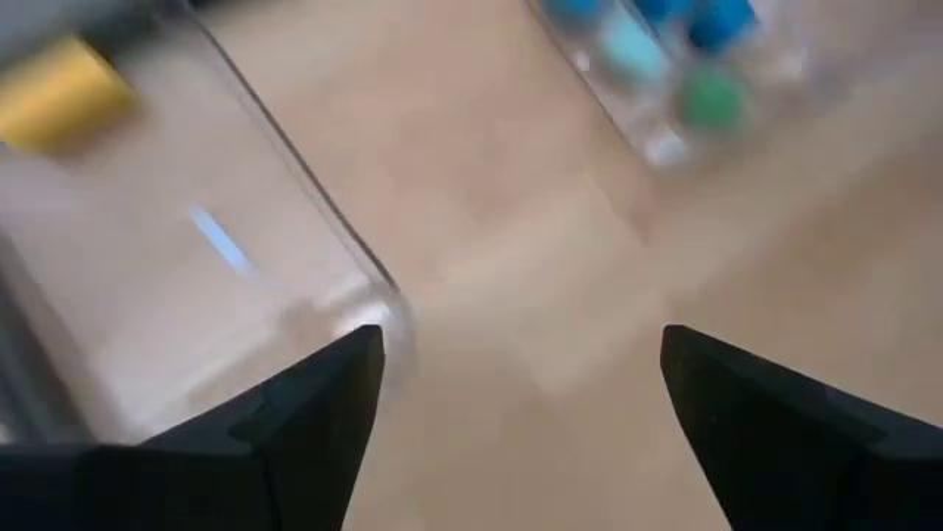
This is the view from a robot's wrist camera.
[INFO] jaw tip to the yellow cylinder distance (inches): 10.7
